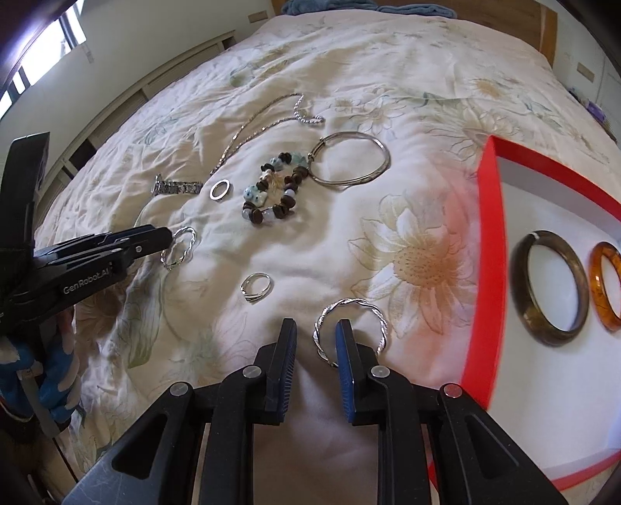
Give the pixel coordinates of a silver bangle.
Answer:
[349,161]

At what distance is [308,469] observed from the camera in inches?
3.55

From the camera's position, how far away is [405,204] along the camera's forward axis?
0.138 m

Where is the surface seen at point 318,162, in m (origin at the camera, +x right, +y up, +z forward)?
(0.002, 0.087, 0.191)

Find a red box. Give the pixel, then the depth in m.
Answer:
(490, 248), 0.102 m

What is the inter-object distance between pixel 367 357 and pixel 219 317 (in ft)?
0.318

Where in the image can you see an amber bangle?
(607, 287)

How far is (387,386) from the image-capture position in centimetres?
6.9

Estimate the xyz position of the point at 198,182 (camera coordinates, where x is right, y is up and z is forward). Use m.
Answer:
(-0.117, 0.082, 0.209)

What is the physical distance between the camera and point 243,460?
0.141 ft

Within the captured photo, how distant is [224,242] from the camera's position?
16.0 centimetres

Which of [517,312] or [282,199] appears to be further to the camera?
[282,199]

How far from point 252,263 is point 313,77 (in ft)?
0.899

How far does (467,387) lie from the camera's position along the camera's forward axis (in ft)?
0.269

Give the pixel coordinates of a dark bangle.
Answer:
(550, 287)

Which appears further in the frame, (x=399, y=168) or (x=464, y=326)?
(x=399, y=168)

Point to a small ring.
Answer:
(255, 287)

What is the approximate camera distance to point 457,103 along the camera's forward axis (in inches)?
7.60

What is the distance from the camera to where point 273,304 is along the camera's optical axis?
135mm

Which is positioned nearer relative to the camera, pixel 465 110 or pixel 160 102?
pixel 465 110

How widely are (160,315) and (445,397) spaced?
0.172 meters

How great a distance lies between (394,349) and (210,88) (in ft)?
1.602
